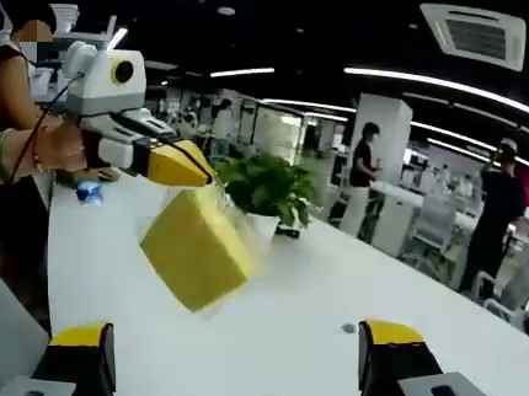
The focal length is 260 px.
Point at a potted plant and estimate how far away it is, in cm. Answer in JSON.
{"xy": [268, 188], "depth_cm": 77.0}
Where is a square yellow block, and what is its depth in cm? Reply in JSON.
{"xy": [198, 252], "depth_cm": 19.7}
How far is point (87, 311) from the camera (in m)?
0.453
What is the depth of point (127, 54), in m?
0.199
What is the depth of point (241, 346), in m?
0.463
